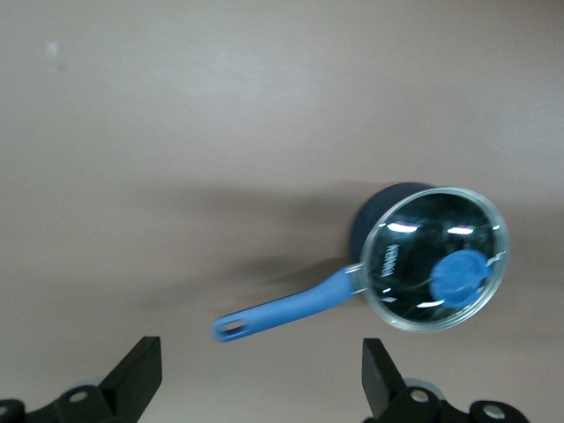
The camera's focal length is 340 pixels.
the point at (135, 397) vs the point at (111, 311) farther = the point at (111, 311)
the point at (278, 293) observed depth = 46.8 centimetres
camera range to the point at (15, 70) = 37.4 centimetres
